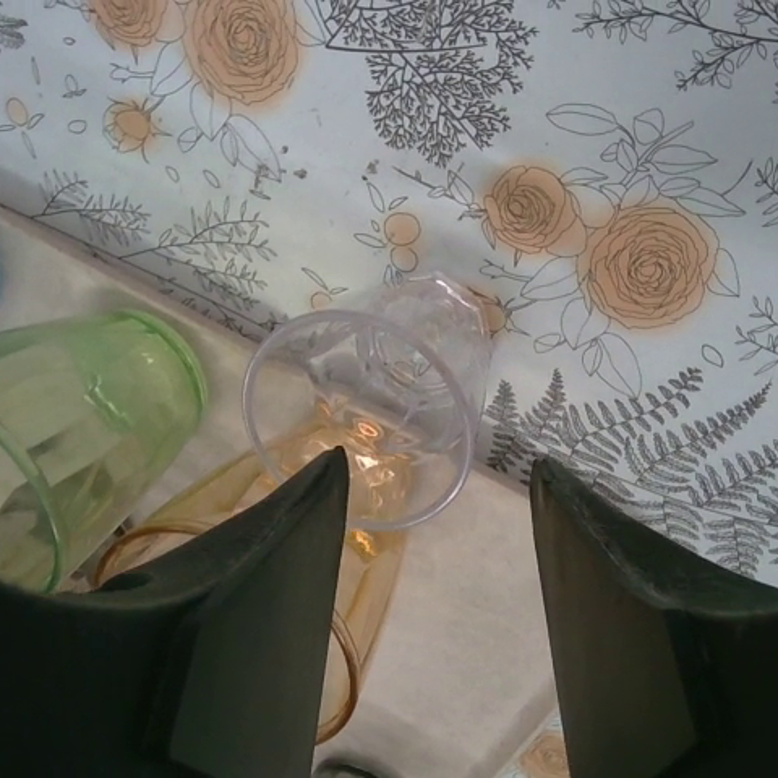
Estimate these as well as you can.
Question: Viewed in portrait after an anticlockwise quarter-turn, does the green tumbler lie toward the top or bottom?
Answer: bottom

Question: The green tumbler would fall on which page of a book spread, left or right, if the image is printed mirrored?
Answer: right

